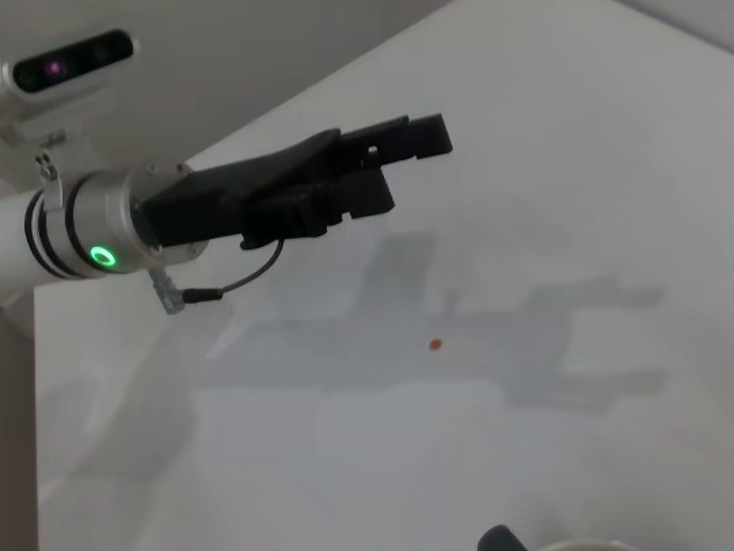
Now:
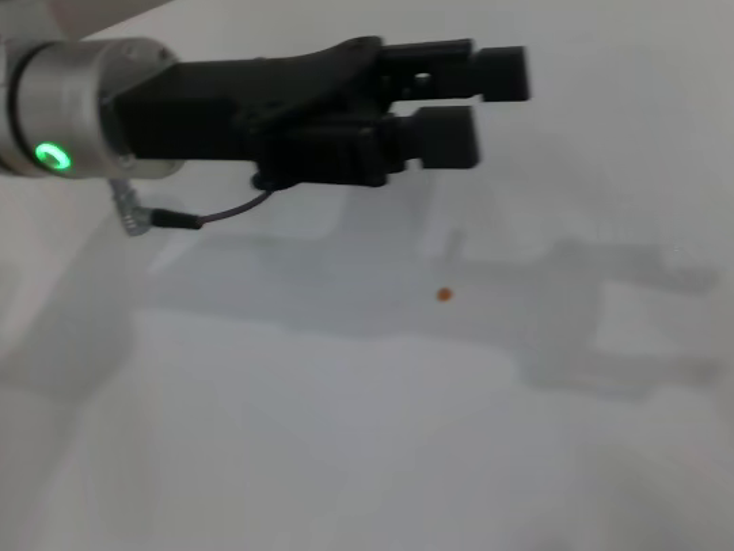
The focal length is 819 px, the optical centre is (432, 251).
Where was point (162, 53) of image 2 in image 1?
[179, 167]
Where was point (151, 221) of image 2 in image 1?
[183, 300]
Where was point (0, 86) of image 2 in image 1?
[60, 209]
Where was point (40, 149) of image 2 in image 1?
[93, 252]
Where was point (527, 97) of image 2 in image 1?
[448, 150]
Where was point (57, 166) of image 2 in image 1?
[107, 263]
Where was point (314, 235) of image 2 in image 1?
[330, 312]
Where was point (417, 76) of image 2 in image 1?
[369, 150]
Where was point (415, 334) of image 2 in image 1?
[417, 377]
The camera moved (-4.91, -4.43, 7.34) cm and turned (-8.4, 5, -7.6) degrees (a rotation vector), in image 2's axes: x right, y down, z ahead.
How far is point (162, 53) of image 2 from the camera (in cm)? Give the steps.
In image 1: (179, 167)
Lens distortion: small
Without the rotation = (179, 167) rotated by (8.4, -5, 7.6) degrees = (112, -2)
Parallax in y = -2 - 53 = -55 px
Pixels from centre = -2 - 251 = -253 px
Depth = (focal length · move down - pixels from centre · move ahead) / parallax = (819 · (-4.43) - (-253) · 7.34) / (-55) = (-3628.17 - (-1857.02)) / (-55) = -1771.15 / (-55) = 32.2 cm
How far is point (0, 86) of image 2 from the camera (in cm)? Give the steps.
In image 1: (60, 209)
Lens distortion: small
Without the rotation = (60, 209) rotated by (8.4, -5, 7.6) degrees = (-22, 25)
Parallax in y = 25 - 86 = -61 px
Pixels from centre = 25 - 251 = -226 px
Depth = (focal length · move down - pixels from centre · move ahead) / parallax = (819 · (-4.43) - (-226) · 7.34) / (-61) = (-3628.17 - (-1658.84)) / (-61) = -1969.33 / (-61) = 32.3 cm
